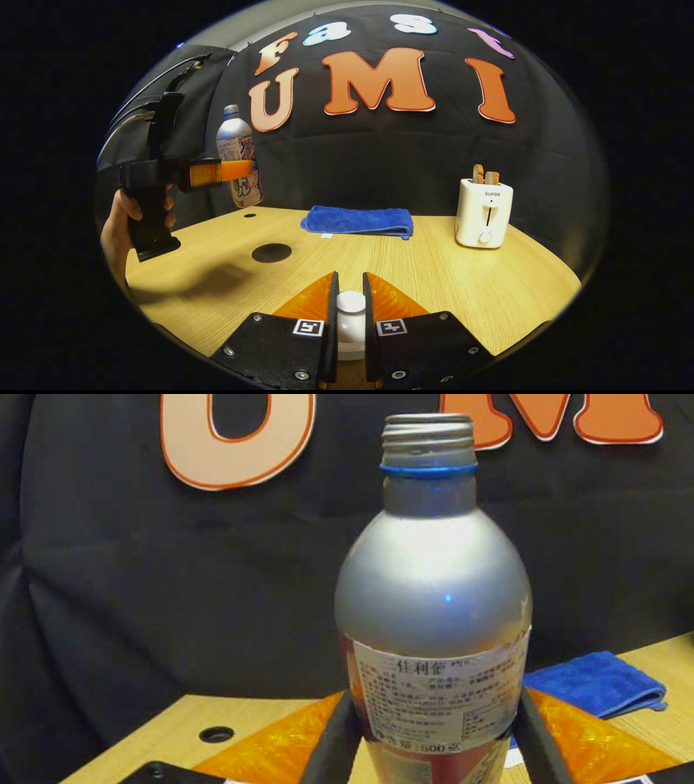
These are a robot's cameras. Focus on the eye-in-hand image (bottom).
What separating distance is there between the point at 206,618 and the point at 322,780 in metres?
0.436

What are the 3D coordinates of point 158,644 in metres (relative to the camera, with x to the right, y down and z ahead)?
(-0.289, 0.103, 0.517)

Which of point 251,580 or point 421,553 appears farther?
point 251,580

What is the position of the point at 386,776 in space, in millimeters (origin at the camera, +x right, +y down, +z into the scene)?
(11, 91, 141)

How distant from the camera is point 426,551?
9.3 cm

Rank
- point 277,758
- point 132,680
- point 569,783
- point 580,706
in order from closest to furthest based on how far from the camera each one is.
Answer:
point 569,783 < point 277,758 < point 580,706 < point 132,680

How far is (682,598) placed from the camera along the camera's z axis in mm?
392

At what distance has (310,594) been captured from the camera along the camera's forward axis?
0.464 meters

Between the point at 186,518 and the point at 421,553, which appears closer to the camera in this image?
the point at 421,553

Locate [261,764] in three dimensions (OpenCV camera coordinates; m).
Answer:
(-0.029, 0.062, 0.102)

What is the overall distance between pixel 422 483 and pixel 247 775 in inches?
4.19

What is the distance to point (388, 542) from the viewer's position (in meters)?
0.098

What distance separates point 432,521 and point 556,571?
0.395 meters

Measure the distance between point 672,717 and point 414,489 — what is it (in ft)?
1.321

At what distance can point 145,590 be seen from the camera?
1.620ft

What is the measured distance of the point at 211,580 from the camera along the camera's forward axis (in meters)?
0.476

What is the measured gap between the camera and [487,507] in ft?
1.313

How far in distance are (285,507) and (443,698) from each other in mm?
378

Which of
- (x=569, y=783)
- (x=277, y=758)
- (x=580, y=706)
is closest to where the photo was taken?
(x=569, y=783)

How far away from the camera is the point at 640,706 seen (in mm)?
295

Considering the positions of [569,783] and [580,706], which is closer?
[569,783]

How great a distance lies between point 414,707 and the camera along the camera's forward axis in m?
0.105

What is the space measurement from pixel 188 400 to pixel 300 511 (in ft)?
0.781
